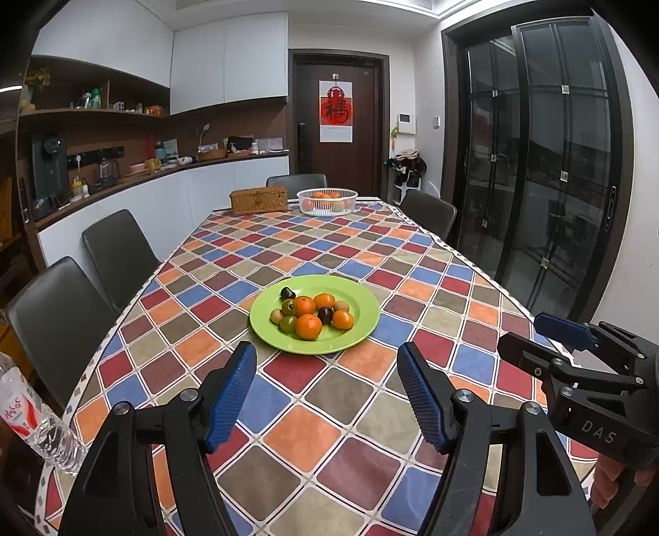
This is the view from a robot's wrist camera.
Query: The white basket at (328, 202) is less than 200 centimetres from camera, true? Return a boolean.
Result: true
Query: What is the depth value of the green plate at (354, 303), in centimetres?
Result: Estimated at 45.3 centimetres.
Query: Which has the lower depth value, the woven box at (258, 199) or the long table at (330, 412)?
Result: Closer: the long table
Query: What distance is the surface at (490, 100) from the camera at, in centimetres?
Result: Depth: 116.4 centimetres.
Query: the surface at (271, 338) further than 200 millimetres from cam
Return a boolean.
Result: true
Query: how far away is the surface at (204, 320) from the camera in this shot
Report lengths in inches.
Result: It's 16.7 inches away.
